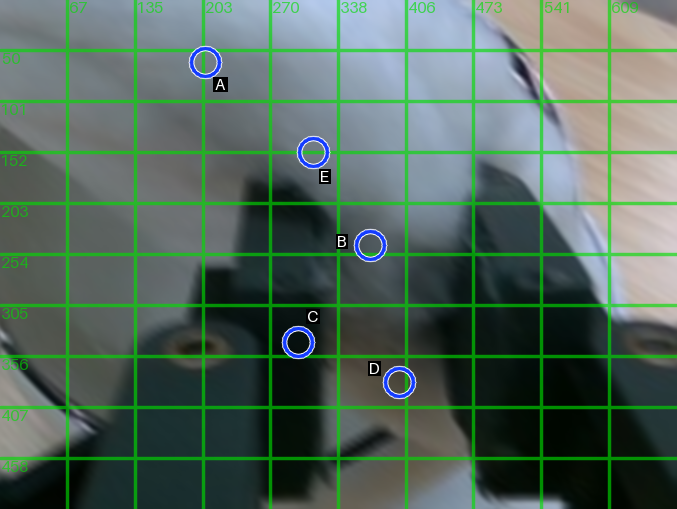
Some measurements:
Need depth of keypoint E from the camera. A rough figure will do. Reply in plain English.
Roughly 9 cm.
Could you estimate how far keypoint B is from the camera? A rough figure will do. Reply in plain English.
Approximately 10 cm.
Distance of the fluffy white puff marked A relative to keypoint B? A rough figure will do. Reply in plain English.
Looks like 3 cm.
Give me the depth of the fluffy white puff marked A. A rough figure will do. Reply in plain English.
It's about 9 cm away.
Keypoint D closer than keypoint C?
No
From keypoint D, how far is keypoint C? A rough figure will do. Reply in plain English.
That's roughly 4 cm.
